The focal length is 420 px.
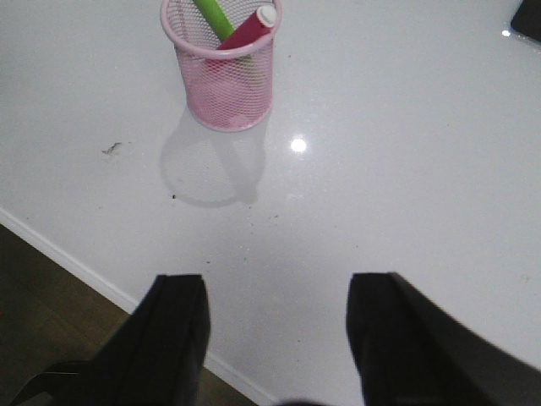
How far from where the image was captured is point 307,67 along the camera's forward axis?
41.7 centimetres

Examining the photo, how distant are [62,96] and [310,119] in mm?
234

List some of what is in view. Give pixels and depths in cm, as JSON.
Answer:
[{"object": "holder", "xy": [224, 80], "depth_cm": 31.9}]

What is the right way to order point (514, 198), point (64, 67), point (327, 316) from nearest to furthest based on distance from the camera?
point (327, 316)
point (514, 198)
point (64, 67)

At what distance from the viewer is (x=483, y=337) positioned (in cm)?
30.5

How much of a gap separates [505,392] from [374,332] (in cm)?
2.8

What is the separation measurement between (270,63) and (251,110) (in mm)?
45

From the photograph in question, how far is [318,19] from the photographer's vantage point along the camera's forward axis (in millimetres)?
447

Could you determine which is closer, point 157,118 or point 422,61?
point 157,118

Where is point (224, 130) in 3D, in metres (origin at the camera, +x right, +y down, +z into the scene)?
(-0.039, -0.057, 0.378)

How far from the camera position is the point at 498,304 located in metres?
0.316

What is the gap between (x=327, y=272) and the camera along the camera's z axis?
32.4 cm

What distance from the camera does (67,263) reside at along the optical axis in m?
0.324

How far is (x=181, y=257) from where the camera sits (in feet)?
1.074

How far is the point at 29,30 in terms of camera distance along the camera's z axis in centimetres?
43.2

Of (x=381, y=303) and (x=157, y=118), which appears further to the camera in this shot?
(x=157, y=118)

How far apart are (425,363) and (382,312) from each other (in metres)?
0.015

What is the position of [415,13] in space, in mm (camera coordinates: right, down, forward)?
(159, -194, 452)
